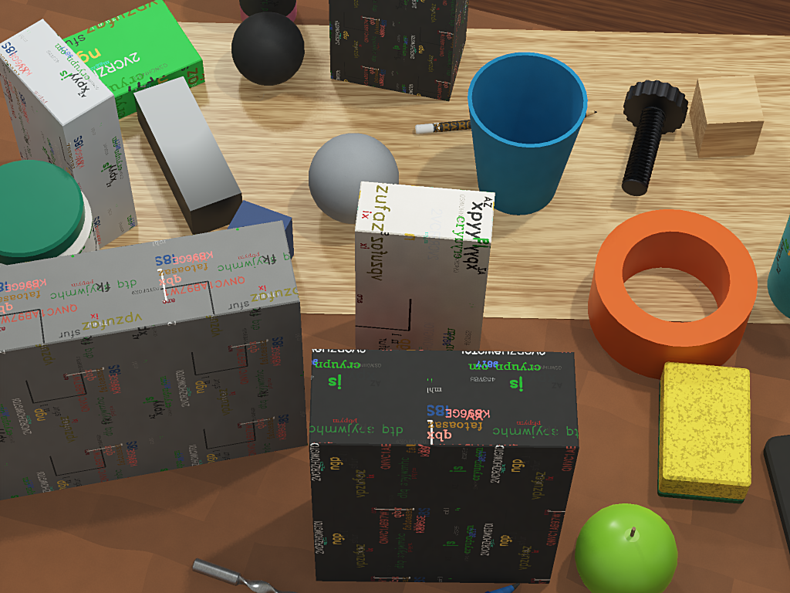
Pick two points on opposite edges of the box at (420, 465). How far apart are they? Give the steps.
True size ~ 15.4 cm
Opposite edges: (310, 464), (574, 468)
Size in the image = sqrt((574 - 310)**2 + (468 - 464)**2) = 264 px
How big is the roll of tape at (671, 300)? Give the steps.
True size ~ 12.3 cm
Opposite edges: (656, 378), (689, 212)
Size in the image = sqrt((689 - 656)**2 + (378 - 212)**2) = 169 px
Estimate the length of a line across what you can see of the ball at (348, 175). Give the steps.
True size ~ 6.4 cm
Opposite edges: (317, 204), (382, 144)
Size in the image = sqrt((382 - 317)**2 + (204 - 144)**2) = 88 px
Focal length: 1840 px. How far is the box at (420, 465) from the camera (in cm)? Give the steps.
Distance from the camera = focal length * true size / size in the image = 1840 * 15.4 / 264 = 107.3 cm
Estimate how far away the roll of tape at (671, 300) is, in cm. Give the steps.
Distance from the camera = focal length * true size / size in the image = 1840 * 12.3 / 169 = 133.9 cm
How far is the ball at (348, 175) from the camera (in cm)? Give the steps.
Distance from the camera = focal length * true size / size in the image = 1840 * 6.4 / 88 = 133.8 cm
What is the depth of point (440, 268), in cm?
119.6
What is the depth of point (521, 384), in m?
1.077
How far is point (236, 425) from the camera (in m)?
1.230
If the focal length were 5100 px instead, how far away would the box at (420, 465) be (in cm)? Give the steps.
Distance from the camera = focal length * true size / size in the image = 5100 * 15.4 / 264 = 297.5 cm
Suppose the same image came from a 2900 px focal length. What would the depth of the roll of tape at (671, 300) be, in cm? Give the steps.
Distance from the camera = focal length * true size / size in the image = 2900 * 12.3 / 169 = 211.1 cm
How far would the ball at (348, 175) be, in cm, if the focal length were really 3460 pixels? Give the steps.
Distance from the camera = focal length * true size / size in the image = 3460 * 6.4 / 88 = 251.6 cm
